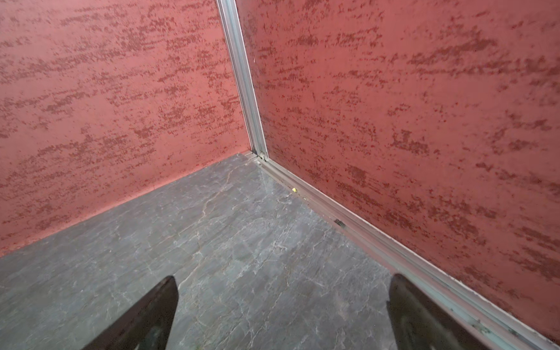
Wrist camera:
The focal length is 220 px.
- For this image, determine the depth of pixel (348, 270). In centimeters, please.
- 25.1 cm.
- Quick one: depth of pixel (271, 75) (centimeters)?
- About 44.1 cm from the camera.
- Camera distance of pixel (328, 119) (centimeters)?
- Estimated at 34.7 cm.
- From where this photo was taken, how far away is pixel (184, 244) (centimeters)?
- About 32.8 cm from the camera.
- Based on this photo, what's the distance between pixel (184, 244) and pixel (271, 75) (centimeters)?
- My estimate is 33.7 cm.
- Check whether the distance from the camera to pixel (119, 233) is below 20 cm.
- no
